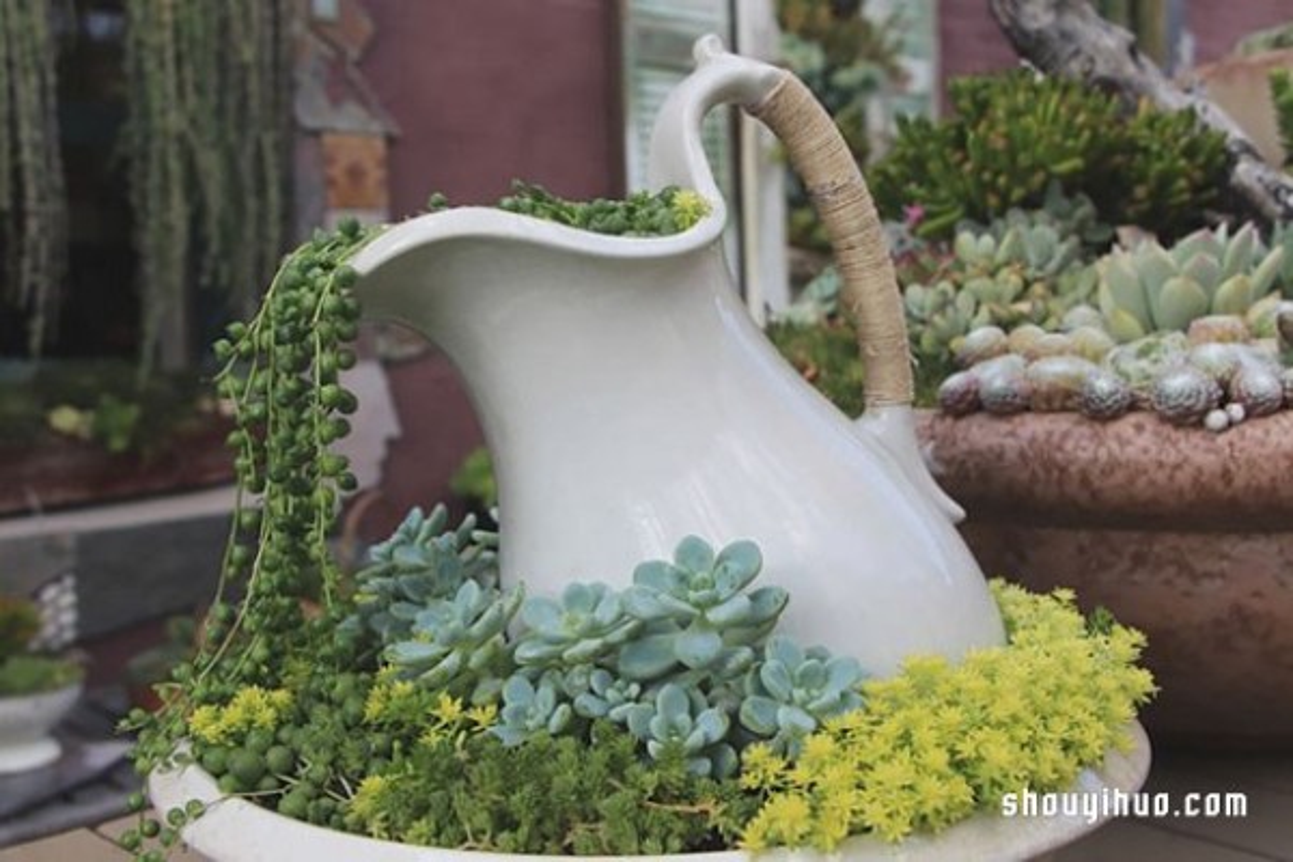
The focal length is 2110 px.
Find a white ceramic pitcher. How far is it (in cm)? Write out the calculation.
Pixel: (690, 395)
Edge pixels: (432, 214), (1000, 641)
Apparent span = sqrt((1000 - 432)**2 + (641 - 214)**2) = 711 px
True span ~ 28.0 cm
Distance from the camera = focal length * true span / apparent span = 2110 * 28.0 / 711 = 83.1 cm
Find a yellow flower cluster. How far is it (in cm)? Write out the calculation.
Pixel: (957, 731)
Edge pixels: (746, 826), (1143, 645)
Apparent span = sqrt((1143 - 746)**2 + (826 - 645)**2) = 436 px
True span ~ 15.8 cm
Distance from the camera = focal length * true span / apparent span = 2110 * 15.8 / 436 = 76.5 cm
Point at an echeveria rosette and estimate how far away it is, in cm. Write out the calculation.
Pixel: (699, 610)
Edge pixels: (619, 656), (761, 567)
Apparent span = sqrt((761 - 619)**2 + (656 - 567)**2) = 168 px
True span ~ 6.1 cm
Distance from the camera = focal length * true span / apparent span = 2110 * 6.1 / 168 = 76.6 cm
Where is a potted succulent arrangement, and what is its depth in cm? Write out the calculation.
Pixel: (1104, 384)
Edge pixels: (975, 80), (1259, 740)
Apparent span = sqrt((1259 - 975)**2 + (740 - 80)**2) = 719 px
True span ~ 37.5 cm
Distance from the camera = focal length * true span / apparent span = 2110 * 37.5 / 719 = 110.0 cm
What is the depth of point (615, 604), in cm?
77.4
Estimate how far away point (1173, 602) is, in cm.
106.0
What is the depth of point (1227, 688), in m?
1.084
